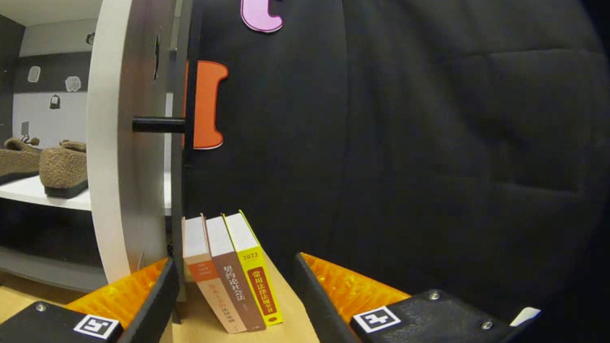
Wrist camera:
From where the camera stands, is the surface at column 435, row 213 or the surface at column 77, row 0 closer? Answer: the surface at column 77, row 0
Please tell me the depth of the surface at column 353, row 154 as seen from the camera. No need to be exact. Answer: 98 cm
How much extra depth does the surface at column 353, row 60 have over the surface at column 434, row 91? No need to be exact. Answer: 22 cm
